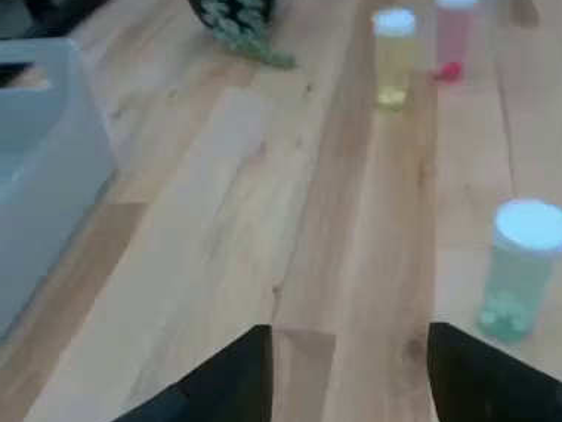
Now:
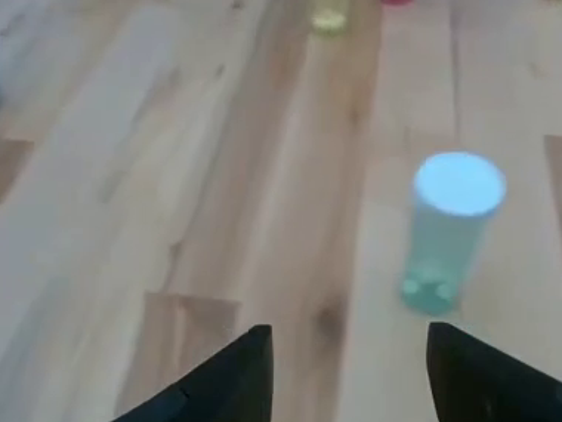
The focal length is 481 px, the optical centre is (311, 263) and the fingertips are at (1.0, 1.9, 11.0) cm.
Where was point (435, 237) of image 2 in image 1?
[510, 273]
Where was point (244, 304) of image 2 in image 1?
[340, 335]
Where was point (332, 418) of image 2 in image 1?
out of view
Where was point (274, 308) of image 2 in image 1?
[366, 339]
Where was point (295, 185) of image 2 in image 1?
[374, 236]
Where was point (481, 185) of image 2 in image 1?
[553, 223]
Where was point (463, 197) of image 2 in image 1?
[538, 233]
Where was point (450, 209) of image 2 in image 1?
[527, 244]
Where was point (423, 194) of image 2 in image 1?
[501, 232]
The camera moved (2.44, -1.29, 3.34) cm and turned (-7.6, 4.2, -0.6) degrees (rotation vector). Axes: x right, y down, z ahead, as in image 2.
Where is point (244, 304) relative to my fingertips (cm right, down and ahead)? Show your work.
In image 1: (340, 335)
Lens distortion: small
Corrected for the turn = (340, 335) rotated by (7.6, -4.2, 0.6) degrees = (304, 271)
Shift in x = 304 - 244 = 60 px
Pixels from centre = 304 - 311 = -7 px
Depth = (focal length * move right - pixels from centre * move ahead) / shift = (481 * 2.44 - (-7) * 3.34) / 60 = (1173.64 - (-23.38)) / 60 = 1197.02 / 60 = 20.0 cm
Right of the camera = (x - centre x) * depth / focal length = (244 - 311) * 20.0 / 481 = -2.8 cm
Down from the camera = (y - centre y) * depth / focal length = (304 - 263) * 20.0 / 481 = 1.7 cm
Offset = (right, down, depth) - fingertips = (-2.8, 1.7, 20.0) - (1.0, 1.9, 11.0) = (-3.8, -0.2, 9.0) cm
Would the fingertips close on that exact spot? no
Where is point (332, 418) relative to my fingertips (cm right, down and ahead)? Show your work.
In image 1: out of view, so can't triangulate
Depth ~ 17.0 cm
Right of the camera = (x - centre x) * depth / focal length = (332 - 311) * 17.0 / 481 = 0.7 cm
Down from the camera = (y - centre y) * depth / focal length = (418 - 263) * 17.0 / 481 = 5.5 cm
Offset = (right, down, depth) - fingertips = (0.7, 5.5, 17.0) - (1.0, 1.9, 11.0) = (-0.3, 3.6, 6.0) cm
Would the fingertips close on that exact spot? no
